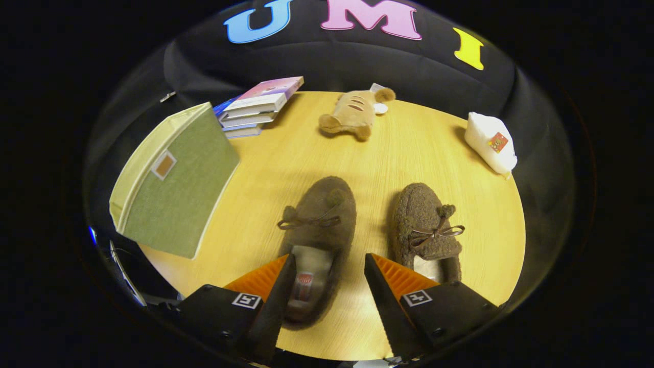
distance from camera to the spot at (352, 286) in centimetres? A rough figure will do. -> Estimated at 20 cm.
Tell me if the plush toy near (355, 115) is nearer to the camera than 20 cm. -> No
is the spot at (285, 205) more distant from the lens than the round wooden table near (286, 168) -> No
Please compare the spot at (267, 174) and the spot at (223, 234) and say which is nearer to the camera. -> Closer: the spot at (223, 234)
Distance between the round wooden table near (286, 168) and the plush toy near (355, 115) please
Report lengths in centimetres. A rough figure will do. -> I'd say 19 cm.
What distance is the spot at (228, 167) from the camera at in centimetres? A rough figure will do. -> It's about 30 cm away.
